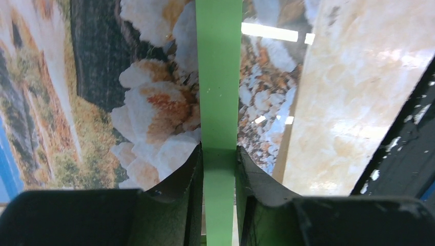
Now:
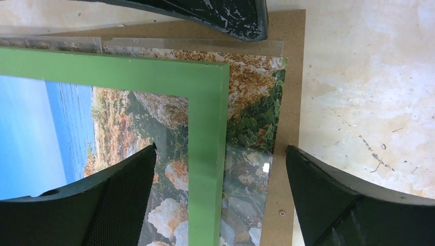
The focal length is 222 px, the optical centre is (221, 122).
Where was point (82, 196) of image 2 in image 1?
on the gripper
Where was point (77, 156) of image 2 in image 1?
out of view
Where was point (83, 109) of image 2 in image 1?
out of view
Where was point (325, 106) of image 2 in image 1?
out of view
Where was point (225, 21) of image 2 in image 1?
out of view
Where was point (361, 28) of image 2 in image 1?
out of view
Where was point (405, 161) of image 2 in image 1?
out of view
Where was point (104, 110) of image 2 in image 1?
out of view
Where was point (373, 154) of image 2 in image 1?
out of view
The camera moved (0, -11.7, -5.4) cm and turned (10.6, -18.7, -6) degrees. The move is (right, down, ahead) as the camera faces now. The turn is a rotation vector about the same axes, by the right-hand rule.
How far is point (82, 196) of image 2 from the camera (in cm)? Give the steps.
Same point in image 1: it moves with the camera, so can't triangulate
Estimated depth ~ 7.0 cm
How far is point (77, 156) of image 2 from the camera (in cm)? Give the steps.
Same point in image 1: out of view, so can't triangulate
Estimated depth ~ 21.0 cm
